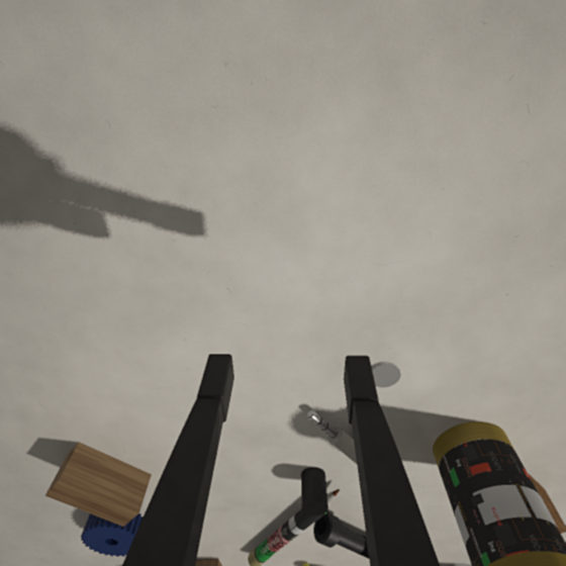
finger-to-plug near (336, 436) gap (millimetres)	162
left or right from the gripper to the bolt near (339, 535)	right
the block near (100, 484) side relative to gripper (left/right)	left
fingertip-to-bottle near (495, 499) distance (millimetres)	188
